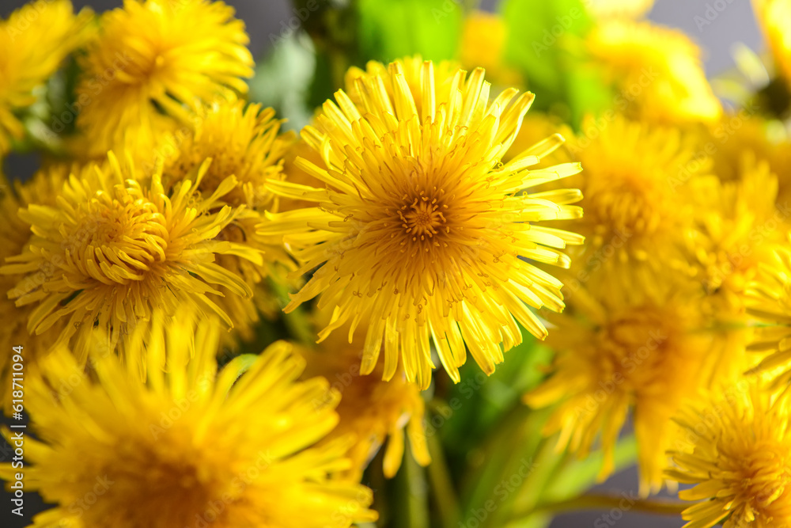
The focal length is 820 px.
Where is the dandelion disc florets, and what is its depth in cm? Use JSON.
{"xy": [428, 221], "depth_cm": 10.4}
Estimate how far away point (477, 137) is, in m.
0.102
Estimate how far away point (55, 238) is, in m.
0.105
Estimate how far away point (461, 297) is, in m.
0.101
